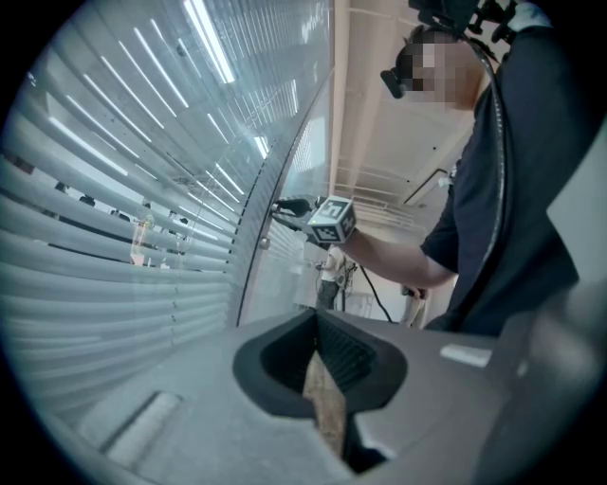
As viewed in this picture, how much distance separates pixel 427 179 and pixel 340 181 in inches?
88.15

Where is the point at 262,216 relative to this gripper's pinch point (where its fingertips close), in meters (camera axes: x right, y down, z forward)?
(-0.118, -0.113, 0.236)

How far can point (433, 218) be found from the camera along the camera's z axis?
3.38 m

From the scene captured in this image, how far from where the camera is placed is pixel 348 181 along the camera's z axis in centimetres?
356.1

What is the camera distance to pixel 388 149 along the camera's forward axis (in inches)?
89.50

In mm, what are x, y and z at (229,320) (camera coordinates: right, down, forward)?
(-179, 187, 283)

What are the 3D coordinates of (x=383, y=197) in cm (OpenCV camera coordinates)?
(217.8, -121.2, 367.0)

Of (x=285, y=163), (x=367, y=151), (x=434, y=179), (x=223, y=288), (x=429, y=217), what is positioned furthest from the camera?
(x=429, y=217)

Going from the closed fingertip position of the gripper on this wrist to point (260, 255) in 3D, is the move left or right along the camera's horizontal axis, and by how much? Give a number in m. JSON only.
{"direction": "left", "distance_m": 0.121}

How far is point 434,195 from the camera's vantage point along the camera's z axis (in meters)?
2.71

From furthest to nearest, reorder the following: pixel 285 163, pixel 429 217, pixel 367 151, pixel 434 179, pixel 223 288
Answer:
pixel 429 217, pixel 367 151, pixel 434 179, pixel 285 163, pixel 223 288

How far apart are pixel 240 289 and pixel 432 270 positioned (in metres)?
0.49

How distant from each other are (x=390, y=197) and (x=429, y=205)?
43.78 inches

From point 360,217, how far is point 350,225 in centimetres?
375.4

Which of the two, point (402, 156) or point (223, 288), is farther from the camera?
point (402, 156)

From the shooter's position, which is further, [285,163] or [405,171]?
[405,171]

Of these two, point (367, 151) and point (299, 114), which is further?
point (367, 151)

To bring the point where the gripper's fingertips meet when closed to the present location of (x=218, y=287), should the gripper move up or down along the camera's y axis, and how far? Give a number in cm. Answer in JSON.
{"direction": "down", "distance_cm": 4.2}

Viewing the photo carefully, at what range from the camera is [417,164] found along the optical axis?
230.6 cm

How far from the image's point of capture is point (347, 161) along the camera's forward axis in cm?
298.7

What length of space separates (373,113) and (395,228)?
3182 millimetres

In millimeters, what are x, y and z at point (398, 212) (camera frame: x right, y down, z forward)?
(2580, -774, 3563)

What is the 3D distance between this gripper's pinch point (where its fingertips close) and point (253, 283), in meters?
0.26

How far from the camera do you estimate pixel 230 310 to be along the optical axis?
0.943 feet

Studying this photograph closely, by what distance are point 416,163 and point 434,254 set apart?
320.7 cm

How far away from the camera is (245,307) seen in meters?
0.31

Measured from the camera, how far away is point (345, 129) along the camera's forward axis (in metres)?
2.19
